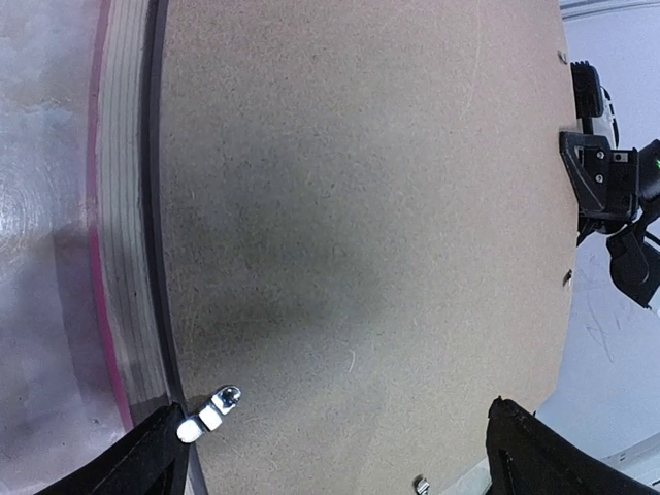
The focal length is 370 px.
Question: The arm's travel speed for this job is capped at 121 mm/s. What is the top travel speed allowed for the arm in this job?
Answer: The arm may travel at up to 121 mm/s.

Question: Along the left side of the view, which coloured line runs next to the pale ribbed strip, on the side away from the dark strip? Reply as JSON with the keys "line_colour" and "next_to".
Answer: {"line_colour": "pink", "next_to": "pale ribbed strip"}

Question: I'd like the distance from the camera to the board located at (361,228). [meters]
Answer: 0.130

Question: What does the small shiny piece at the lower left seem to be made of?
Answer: It seems to be made of metal, or of something with a glossy silvery-white finish.

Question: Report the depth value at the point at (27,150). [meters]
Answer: 0.086

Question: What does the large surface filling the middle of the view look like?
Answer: It is a broad, flat, brownish-grey panel with a few light scratches.

